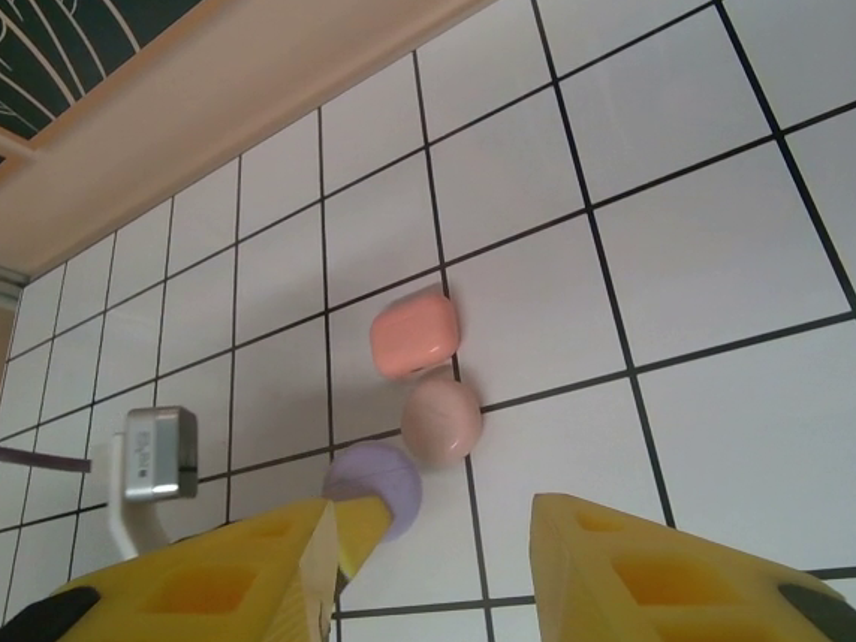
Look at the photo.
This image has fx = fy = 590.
Prompt: To pick up the coral case @ (413, 337), how wide is it across? A rough figure will do.
Response: 58 millimetres

Prompt: distance camera the purple case @ (379, 488)
A rough figure will do.
Response: 289 millimetres

